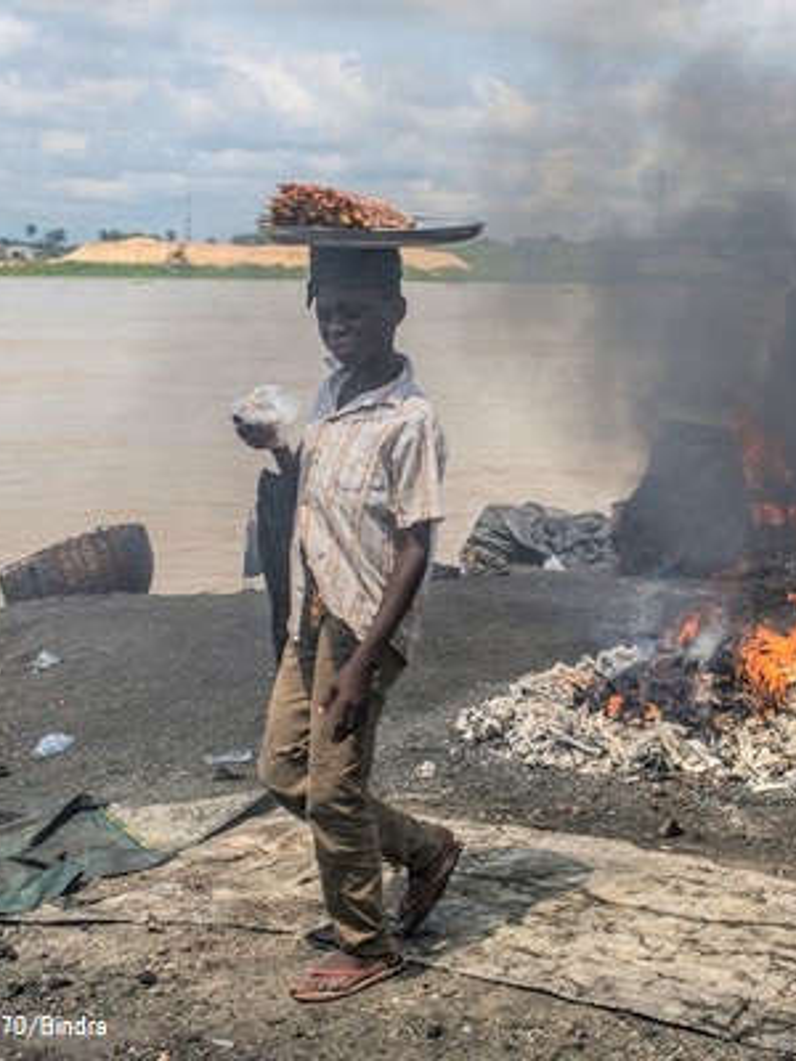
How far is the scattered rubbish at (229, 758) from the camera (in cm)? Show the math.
Edge pixels: (204, 759), (253, 756)
Physical size ≈ 22.6 cm
Apparent size = sqrt((253 - 204)^2 + (759 - 756)^2) = 49 px
Focal length ≈ 1360 px
Distance from the camera = focal length * physical size / apparent size = 1360 * 22.6 / 49 = 627.3 cm
